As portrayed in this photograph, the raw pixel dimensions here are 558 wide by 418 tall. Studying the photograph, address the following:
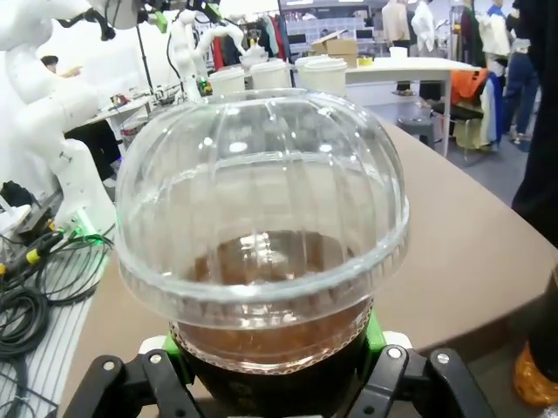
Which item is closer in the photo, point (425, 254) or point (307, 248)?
point (307, 248)

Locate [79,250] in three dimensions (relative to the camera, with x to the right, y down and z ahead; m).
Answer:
(-0.516, 0.087, 0.700)

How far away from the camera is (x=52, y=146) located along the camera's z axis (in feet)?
1.964

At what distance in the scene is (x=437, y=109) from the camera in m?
2.472

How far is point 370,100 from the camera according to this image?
440.9 cm

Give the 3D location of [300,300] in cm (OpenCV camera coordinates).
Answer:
(0.5, 2.0, 7.4)

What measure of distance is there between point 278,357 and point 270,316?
0.020 m

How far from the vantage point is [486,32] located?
2833mm

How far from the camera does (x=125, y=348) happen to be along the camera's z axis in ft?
0.921

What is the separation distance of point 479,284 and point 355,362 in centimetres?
25.6

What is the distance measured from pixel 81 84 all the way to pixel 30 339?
61.5 centimetres

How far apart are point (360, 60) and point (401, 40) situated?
3.405 metres

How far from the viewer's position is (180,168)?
0.080m

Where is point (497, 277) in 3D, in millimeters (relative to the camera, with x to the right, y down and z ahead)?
(239, 67, 286)

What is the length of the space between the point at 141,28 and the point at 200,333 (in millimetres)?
2814

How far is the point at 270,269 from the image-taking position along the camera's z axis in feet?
0.253

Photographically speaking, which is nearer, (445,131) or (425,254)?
(425,254)

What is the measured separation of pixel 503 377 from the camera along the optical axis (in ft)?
0.622

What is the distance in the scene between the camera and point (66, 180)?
26.09 inches

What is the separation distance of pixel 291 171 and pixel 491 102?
302.8 cm

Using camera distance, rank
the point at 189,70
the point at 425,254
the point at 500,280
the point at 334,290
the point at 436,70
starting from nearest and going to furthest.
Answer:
the point at 334,290 → the point at 500,280 → the point at 425,254 → the point at 436,70 → the point at 189,70

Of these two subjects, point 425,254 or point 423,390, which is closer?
point 423,390

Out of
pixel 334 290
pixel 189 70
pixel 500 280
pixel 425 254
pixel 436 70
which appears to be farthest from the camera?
pixel 189 70
